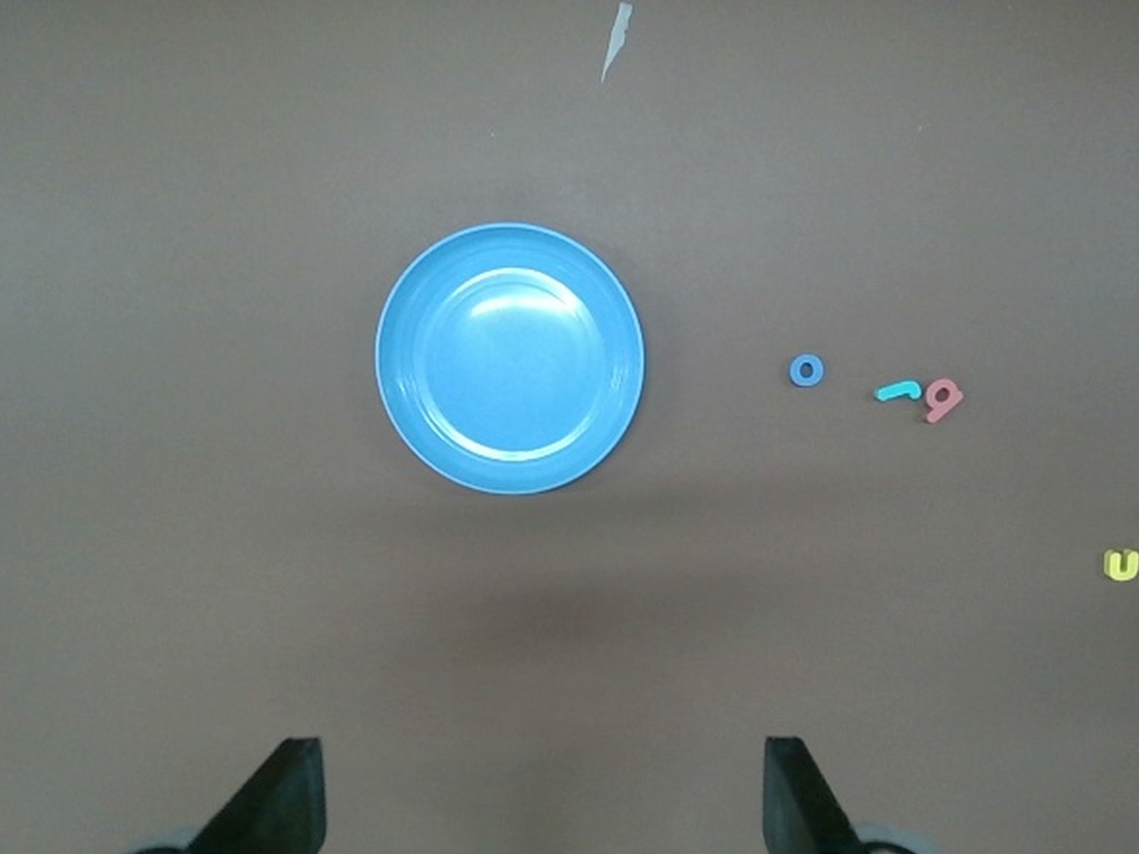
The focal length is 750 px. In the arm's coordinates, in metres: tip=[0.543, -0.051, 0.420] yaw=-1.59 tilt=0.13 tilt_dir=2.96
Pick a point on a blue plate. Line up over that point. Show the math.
Blue plate: at (507, 328)
Going straight down, the gripper lands at: (591, 438)
Gap right in the image ≈ -0.062 m
Gap up in the image ≈ 0.084 m
Image right, in the arm's axes = (cos(yaw), sin(yaw)) = (cos(-1.59), sin(-1.59)) = (-0.019, -1.000)
Image up, in the arm's axes = (-sin(yaw), cos(yaw)) = (1.000, -0.019)
Move = gap right * image right + gap up * image up = -0.062 * (-0.019, -1.000) + 0.084 * (1.000, -0.019) = (0.085, 0.060) m
Target = tip + move = (0.543, -0.051) + (0.085, 0.060) = (0.628, 0.009) m
Length of the move = sqrt(0.085^2 + 0.060^2) = 0.104 m
Lined up to begin with (within 0.02 m)? 0.104 >= 0.02, so no
